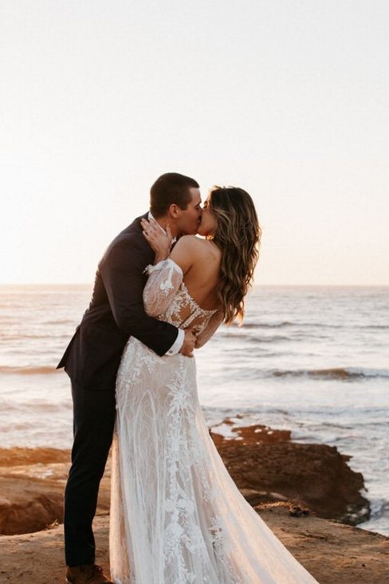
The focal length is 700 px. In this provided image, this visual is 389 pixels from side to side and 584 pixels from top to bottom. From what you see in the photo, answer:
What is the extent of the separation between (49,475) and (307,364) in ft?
59.5

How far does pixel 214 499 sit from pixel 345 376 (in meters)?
19.9

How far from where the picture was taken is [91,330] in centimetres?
413

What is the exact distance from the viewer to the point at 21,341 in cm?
3451

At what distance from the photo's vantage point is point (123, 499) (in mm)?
4080

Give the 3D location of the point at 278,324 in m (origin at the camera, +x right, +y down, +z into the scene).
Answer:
(5.63, 2.19, 47.02)

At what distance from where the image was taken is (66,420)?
14.4 meters

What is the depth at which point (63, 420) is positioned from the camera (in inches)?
569

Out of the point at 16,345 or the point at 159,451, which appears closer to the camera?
the point at 159,451

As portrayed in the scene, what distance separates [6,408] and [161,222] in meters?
12.7

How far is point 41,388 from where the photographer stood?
19.0 meters

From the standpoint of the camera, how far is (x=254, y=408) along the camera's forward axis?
16.4 m

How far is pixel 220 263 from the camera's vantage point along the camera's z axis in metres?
3.80

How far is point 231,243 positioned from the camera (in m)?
3.77

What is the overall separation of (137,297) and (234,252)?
580 millimetres

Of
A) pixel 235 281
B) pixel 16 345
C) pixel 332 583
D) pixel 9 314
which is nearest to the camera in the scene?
pixel 235 281

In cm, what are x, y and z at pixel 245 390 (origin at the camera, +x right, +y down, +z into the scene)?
(145, 279, 1966)

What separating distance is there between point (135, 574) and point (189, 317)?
57.3 inches

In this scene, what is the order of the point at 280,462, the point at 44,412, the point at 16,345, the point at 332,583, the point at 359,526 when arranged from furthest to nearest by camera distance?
the point at 16,345 > the point at 44,412 > the point at 280,462 > the point at 359,526 > the point at 332,583

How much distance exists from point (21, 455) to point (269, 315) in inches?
1816

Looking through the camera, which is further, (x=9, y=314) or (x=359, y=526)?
(x=9, y=314)

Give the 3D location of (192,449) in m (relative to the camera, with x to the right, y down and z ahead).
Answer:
(-0.01, 0.88, 3.87)

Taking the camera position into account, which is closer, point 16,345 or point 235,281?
point 235,281
